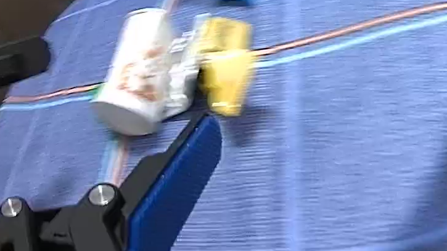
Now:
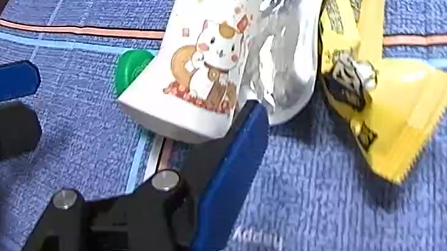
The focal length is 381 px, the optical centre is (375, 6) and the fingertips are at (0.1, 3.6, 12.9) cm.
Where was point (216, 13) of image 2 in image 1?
[141, 46]
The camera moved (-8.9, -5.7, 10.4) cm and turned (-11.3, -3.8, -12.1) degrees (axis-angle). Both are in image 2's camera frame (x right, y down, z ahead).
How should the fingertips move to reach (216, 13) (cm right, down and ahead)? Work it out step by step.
Match in image 1: (141, 46)
Lens distortion: large, but it mostly cancels out here
Without the rotation = (141, 46) rotated by (11.3, 3.8, 12.1) degrees = (177, -75)
Shift in y = -75 - 13 = -88 px
Pixels from centre = -75 - 6 = -81 px
Depth = (focal length · move down - pixels from centre · move ahead) / shift = (381 · (-5.7) - (-81) · 10.4) / (-88) = (-2171.7 - (-842.4)) / (-88) = -1329.3 / (-88) = 15.1 cm
Right of the camera ≈ -6.7 cm
Down from the camera ≈ 0.3 cm
From the fingertips = (right, down, depth) - fingertips = (-6.7, 0.3, 15.1) - (0.1, 3.6, 12.9) = (-6.8, -3.3, 2.2) cm
Between the fingers? no
